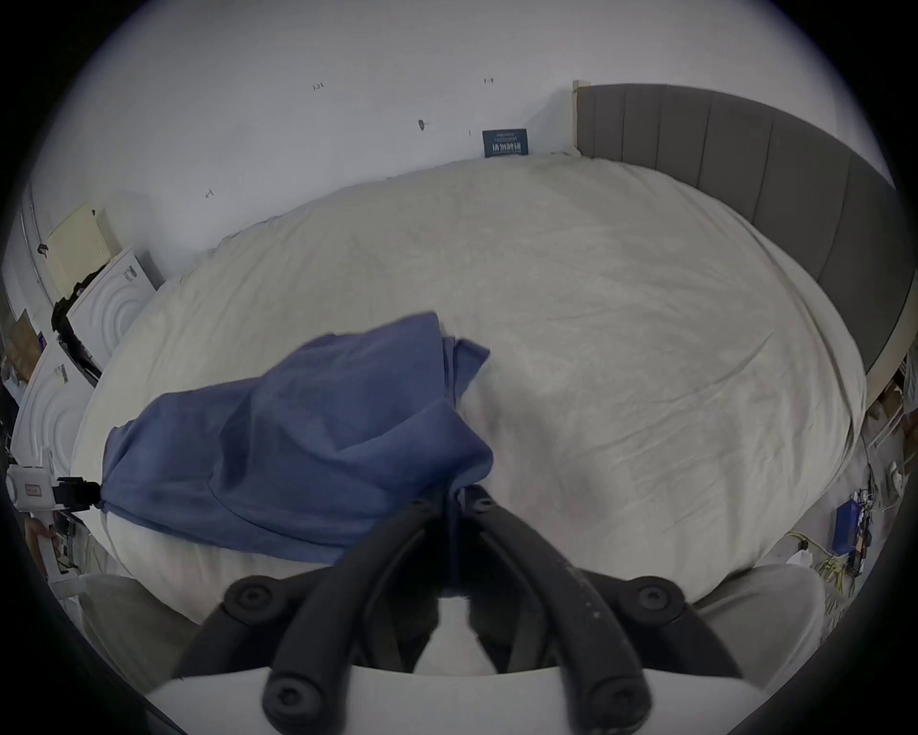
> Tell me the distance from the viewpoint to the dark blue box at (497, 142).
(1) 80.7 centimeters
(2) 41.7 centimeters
(1)
